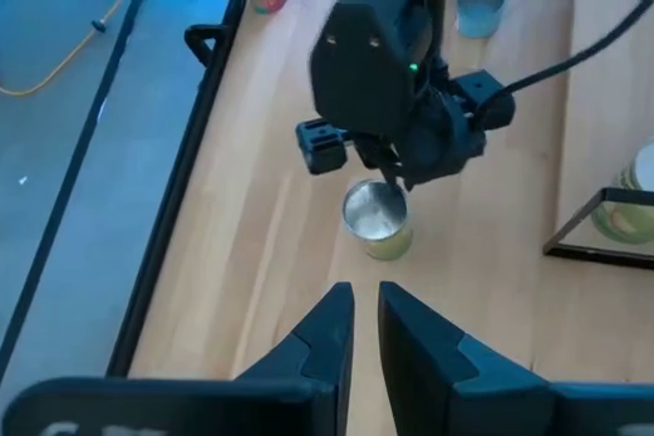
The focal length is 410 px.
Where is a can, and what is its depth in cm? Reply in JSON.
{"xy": [375, 201], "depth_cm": 41.4}
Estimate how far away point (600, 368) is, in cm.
40.8
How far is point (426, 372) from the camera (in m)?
0.067
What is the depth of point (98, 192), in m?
1.708
